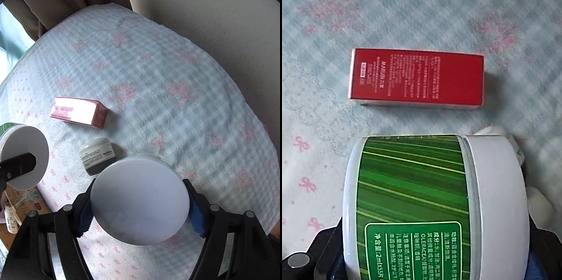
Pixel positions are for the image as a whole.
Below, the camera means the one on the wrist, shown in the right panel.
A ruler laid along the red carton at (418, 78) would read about 10 centimeters.
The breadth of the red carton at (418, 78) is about 4 centimeters.
